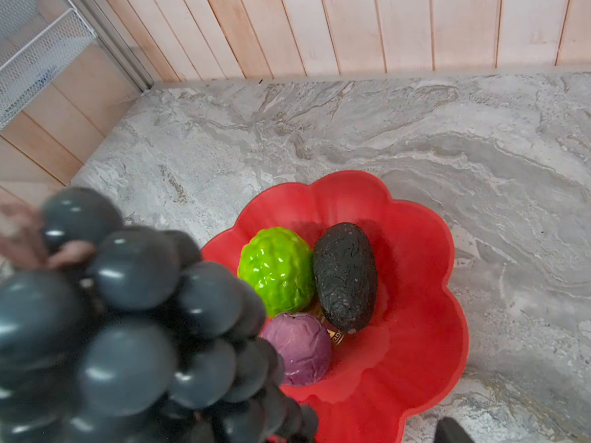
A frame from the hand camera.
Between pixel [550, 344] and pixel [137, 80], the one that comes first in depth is pixel [550, 344].
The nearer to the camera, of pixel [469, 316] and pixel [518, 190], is pixel [469, 316].
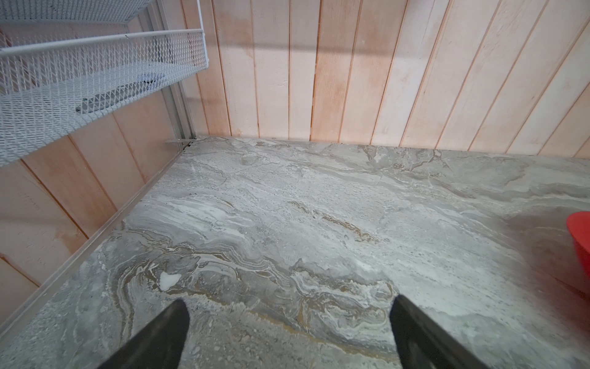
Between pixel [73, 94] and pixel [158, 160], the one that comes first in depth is pixel [73, 94].
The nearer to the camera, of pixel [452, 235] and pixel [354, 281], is pixel [354, 281].
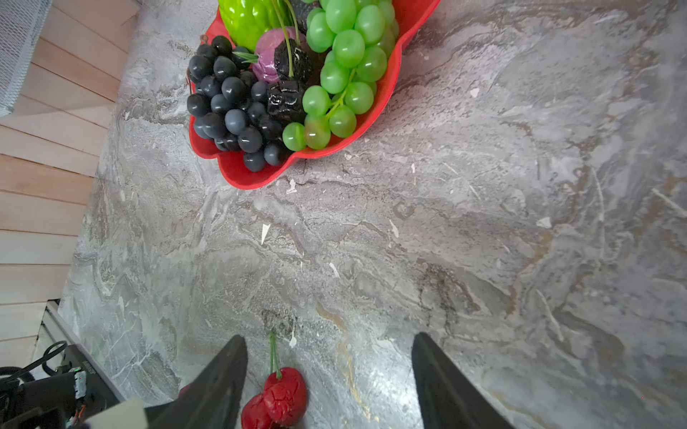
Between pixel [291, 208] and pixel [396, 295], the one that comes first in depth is pixel [396, 295].
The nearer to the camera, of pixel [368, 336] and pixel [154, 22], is pixel [368, 336].
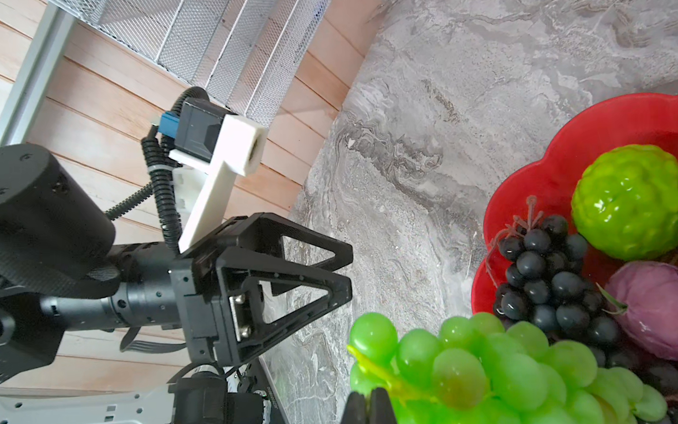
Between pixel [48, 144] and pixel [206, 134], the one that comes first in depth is pixel [206, 134].
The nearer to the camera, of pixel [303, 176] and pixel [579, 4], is pixel [579, 4].
